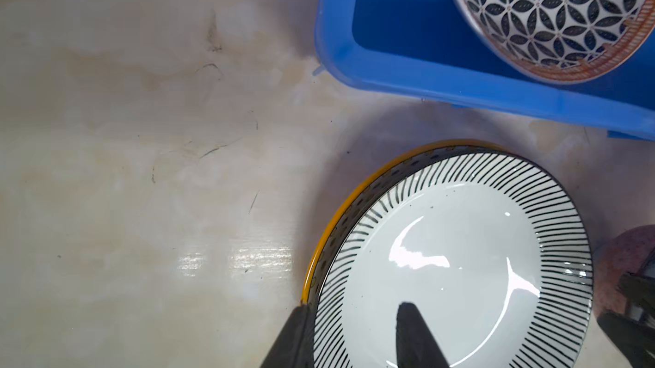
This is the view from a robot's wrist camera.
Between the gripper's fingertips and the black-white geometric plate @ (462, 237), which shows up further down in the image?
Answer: The gripper's fingertips.
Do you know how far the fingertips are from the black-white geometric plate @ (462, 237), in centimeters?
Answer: Roughly 17.6 cm.
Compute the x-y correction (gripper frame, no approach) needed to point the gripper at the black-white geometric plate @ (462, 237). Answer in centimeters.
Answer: Right 9.1 cm, down 7.9 cm.
